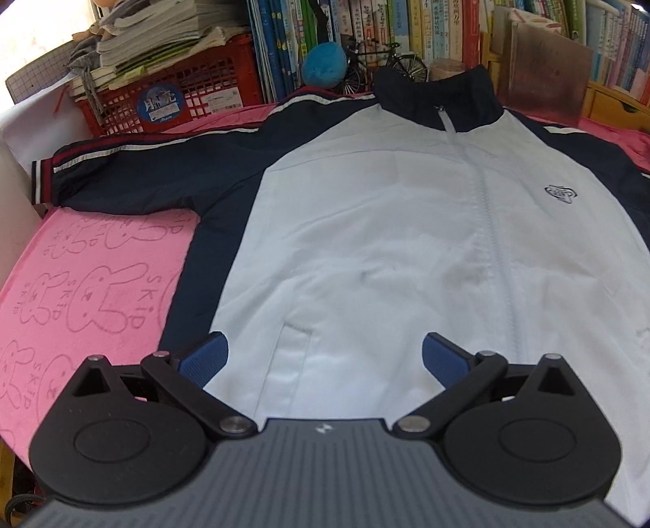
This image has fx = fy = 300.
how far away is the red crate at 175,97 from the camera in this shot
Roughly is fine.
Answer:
41 centimetres
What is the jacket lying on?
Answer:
The jacket is lying on a pink cloth printed with rabbit outlines.
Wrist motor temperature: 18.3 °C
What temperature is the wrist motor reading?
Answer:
The wrist motor reads 18.3 °C.
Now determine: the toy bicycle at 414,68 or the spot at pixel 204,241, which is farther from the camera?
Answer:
The toy bicycle at 414,68
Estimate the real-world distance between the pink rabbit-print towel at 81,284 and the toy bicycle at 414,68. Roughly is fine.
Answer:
55 centimetres
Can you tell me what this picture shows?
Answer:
A white and navy zip-up jacket is spread out on a pink cloth in front of a gripper, with books and a red basket behind it.
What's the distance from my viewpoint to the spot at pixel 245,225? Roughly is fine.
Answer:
24 centimetres
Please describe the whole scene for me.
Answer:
A white jacket with dark navy sleeves and collar is laid out flat on a pink cloth with a rabbit pattern. Behind it are a row of books, a small model bicycle, and a red plastic basket with papers piled on it. The black and grey gripper with blue pads is visible along the bottom of the view.
